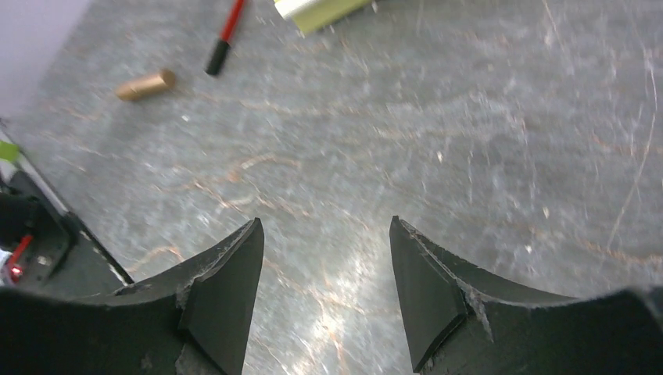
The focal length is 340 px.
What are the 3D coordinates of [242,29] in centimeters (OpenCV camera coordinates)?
(-9.5, -17.3, 36.6)

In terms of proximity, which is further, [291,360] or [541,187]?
[291,360]

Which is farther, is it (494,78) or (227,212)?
(227,212)

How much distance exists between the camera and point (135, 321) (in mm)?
52

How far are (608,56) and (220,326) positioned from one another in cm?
26.5

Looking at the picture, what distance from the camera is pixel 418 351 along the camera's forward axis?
0.105m

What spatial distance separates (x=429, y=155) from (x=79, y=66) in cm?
53.8

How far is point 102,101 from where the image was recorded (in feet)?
1.455

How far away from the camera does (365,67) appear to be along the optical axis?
0.284 m

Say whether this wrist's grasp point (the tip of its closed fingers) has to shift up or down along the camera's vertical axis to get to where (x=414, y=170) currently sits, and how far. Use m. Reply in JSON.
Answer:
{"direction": "up", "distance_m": 0.029}

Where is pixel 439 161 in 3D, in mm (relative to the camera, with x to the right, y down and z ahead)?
(76, -19, 235)

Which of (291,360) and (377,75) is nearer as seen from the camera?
(291,360)

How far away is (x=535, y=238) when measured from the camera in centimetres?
19.7

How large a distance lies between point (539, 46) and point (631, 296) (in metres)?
0.249

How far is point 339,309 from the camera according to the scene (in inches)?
9.15

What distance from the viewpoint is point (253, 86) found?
0.332 meters

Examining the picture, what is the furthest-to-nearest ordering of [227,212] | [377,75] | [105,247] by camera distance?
[105,247] → [227,212] → [377,75]

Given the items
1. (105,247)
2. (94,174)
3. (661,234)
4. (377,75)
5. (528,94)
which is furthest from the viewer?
(94,174)

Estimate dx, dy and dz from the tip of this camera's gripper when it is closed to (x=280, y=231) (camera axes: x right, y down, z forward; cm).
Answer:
(-3.8, 1.8, 12.1)

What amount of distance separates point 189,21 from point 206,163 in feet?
0.684

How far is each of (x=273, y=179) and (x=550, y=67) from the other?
0.716ft

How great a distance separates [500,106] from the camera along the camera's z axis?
228mm

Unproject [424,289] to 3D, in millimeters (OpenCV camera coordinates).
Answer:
(27, 29, 97)

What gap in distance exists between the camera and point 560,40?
8.84 inches

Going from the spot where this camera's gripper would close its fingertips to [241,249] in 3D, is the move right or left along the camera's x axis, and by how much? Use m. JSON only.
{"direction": "left", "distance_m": 0.027}

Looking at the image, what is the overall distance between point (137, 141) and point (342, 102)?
253 millimetres

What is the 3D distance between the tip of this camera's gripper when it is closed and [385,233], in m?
0.096
